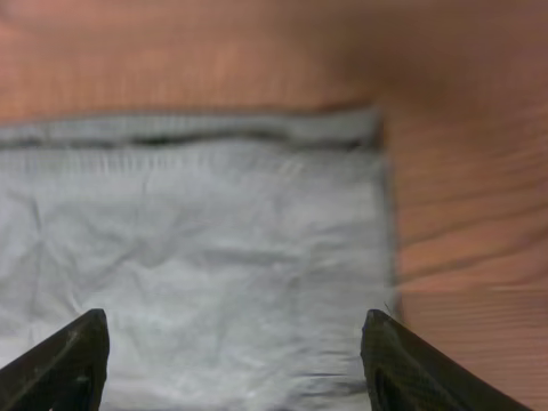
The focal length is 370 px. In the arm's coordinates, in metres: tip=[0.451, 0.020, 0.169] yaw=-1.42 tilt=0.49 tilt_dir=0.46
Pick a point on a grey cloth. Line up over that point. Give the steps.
Grey cloth: at (195, 223)
Going straight down, the gripper lands at: (274, 260)
Gap right in the picture ≈ -0.060 m
Gap up in the picture ≈ 0.027 m
Picture right, in the arm's axes = (cos(yaw), sin(yaw)) = (cos(-1.42), sin(-1.42)) = (0.150, -0.989)
Picture up, in the arm's axes = (-sin(yaw), cos(yaw)) = (0.989, 0.150)
Move = gap right · picture right + gap up · picture up = -0.060 · (0.150, -0.989) + 0.027 · (0.989, 0.150) = (0.018, 0.063) m
New position = tip + move = (0.451, 0.020) + (0.018, 0.063) = (0.469, 0.083) m
Distance to move = √(0.018² + 0.063²) = 0.066 m
Lined up before the move (within 0.02 m)? 0.066 ≥ 0.02, so no
